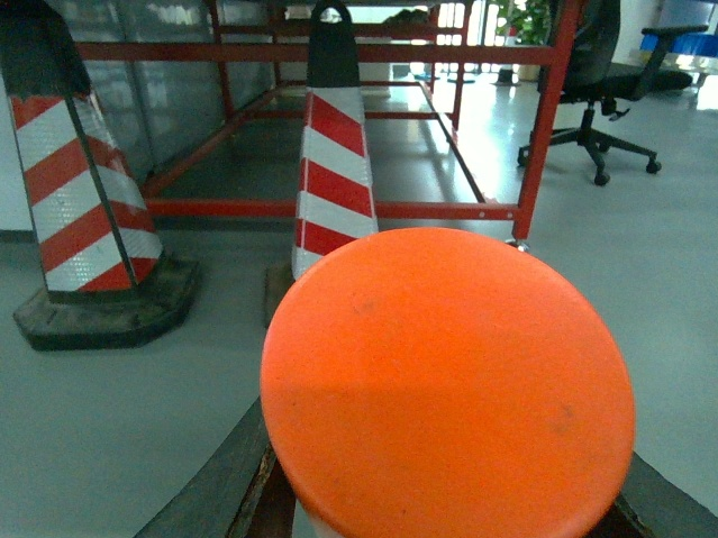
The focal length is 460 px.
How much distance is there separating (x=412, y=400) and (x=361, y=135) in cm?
93.6

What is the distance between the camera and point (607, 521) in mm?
64

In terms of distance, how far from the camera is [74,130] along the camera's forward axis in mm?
884

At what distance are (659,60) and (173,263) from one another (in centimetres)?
194.3

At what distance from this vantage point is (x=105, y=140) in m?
0.963

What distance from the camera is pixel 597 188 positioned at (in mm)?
1899

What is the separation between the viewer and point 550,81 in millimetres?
1131

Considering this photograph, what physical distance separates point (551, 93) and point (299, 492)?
1280 mm

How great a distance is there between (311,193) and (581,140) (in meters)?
1.672

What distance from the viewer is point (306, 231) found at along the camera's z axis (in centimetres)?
99.8

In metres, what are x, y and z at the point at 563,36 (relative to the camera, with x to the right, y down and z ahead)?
(0.484, -0.552, 1.072)

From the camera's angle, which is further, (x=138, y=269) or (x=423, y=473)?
(x=138, y=269)

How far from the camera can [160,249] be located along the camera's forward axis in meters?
1.146

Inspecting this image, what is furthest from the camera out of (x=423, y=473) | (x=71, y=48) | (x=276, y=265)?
(x=276, y=265)

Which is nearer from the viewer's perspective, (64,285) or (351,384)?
(351,384)

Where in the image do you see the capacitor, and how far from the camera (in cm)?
[450,372], 6.0 cm

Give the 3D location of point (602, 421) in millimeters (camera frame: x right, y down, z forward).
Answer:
(33, 21, 60)

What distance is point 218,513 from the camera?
2.39 inches
